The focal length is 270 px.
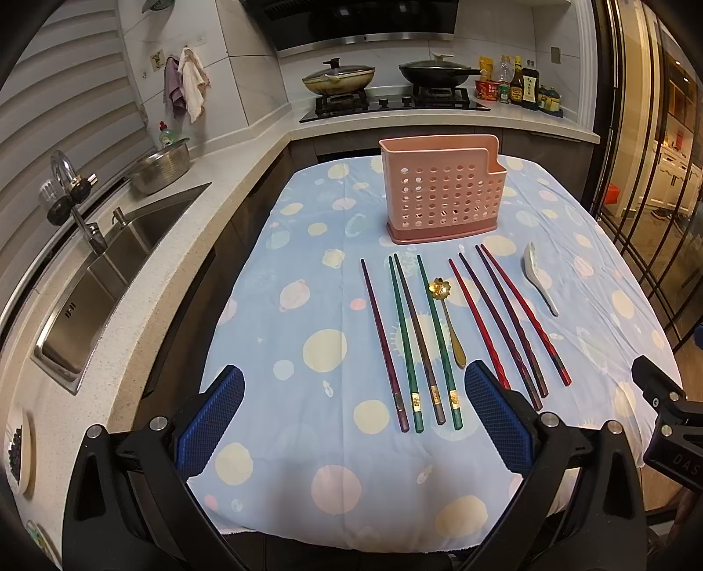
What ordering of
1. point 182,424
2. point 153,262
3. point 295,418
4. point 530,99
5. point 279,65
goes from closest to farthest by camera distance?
point 182,424 < point 295,418 < point 153,262 < point 530,99 < point 279,65

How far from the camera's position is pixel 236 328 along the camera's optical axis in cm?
33.7

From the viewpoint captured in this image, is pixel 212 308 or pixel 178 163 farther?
pixel 178 163

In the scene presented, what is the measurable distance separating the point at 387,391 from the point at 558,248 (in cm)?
36.0

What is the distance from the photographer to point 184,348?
0.350 m

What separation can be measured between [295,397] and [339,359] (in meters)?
0.063

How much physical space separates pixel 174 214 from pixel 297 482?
69.8 centimetres

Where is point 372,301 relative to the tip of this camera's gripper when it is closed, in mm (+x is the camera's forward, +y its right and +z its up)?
(200, 25, 14)

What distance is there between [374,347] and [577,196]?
1.329 meters

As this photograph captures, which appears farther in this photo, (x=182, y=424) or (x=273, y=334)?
(x=273, y=334)

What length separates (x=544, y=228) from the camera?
386mm

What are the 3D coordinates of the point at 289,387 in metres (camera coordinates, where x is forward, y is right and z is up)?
(0.269, -0.067, -0.109)

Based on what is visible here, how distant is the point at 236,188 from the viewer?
526mm

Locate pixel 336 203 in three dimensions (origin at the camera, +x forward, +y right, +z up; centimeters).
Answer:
(50.9, -3.1, 15.8)

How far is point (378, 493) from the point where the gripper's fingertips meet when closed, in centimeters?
15.8

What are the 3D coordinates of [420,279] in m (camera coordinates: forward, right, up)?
(0.347, 0.089, 0.007)

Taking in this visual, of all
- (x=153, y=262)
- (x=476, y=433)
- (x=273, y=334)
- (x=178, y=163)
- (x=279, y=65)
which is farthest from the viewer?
(x=279, y=65)

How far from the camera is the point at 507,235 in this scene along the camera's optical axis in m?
0.385

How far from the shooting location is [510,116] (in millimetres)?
757

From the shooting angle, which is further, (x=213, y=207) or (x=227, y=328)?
(x=213, y=207)

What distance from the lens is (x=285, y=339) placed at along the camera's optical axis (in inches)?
12.34

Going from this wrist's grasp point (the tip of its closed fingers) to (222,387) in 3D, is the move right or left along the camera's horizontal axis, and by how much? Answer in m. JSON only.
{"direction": "left", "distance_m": 0.049}

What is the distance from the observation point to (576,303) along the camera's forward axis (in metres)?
0.276

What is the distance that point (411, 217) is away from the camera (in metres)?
0.371

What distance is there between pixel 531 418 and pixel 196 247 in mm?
475

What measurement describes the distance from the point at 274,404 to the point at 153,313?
212 millimetres

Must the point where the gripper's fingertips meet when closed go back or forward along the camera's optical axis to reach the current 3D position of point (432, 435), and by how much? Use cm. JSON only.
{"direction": "forward", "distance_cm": 8.5}
